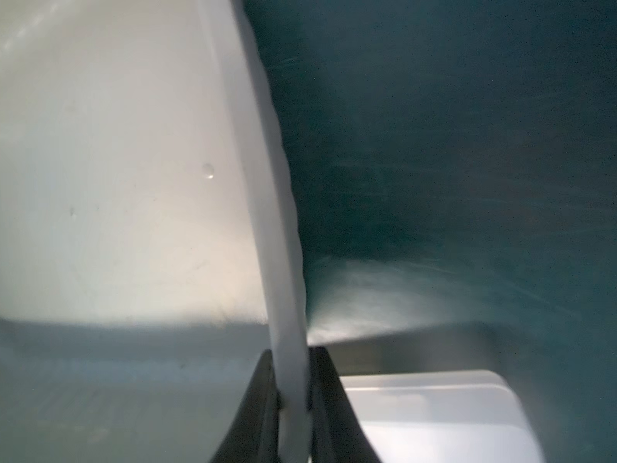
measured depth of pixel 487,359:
4.6 in
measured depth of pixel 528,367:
4.5 in
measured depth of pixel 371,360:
5.1 in
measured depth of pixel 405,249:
4.6 in
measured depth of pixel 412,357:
4.9 in
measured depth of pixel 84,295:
5.7 in
